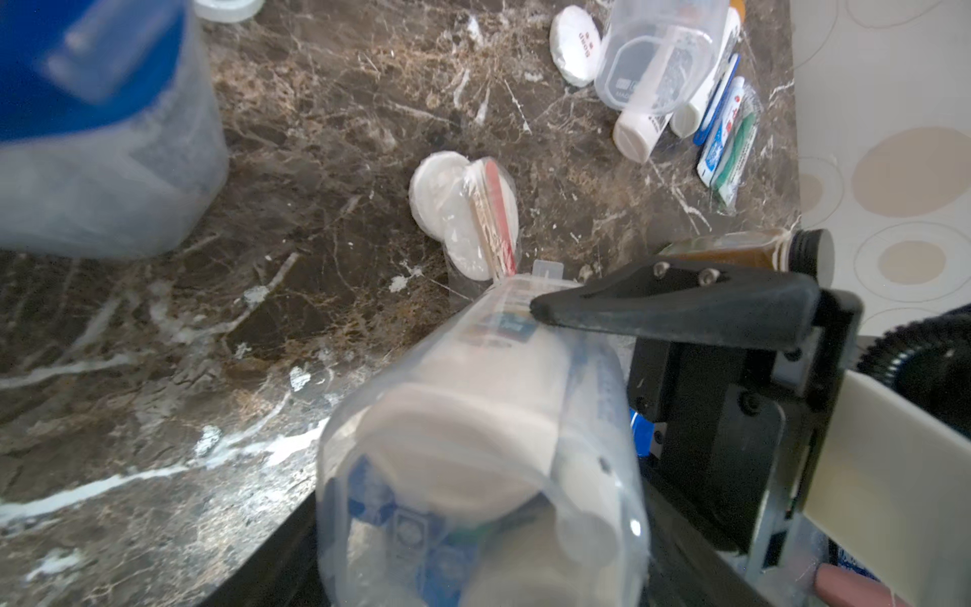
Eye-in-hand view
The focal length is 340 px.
Across and up/down, how far is the jar located at [777, 249] from where the TCP is pointing in cm? Format: JSON Count left and up as positive. -> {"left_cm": -20.5, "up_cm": 1.3}
In the approach direction, what's the distance between the fingertips and the jar located at [777, 249] in cm? Format: JSON -> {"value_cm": 16.2}
If I want the fingers aimed exactly at the toothpaste tube located at [716, 142], how do I shift them without going forward in cm? Format: JSON Count left and up as positive. -> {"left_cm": -23.3, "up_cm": 7.0}
how far ahead along the gripper direction is the toothpaste tube located at [716, 142]
I need it in cm. Format: JSON -> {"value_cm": 30.3}
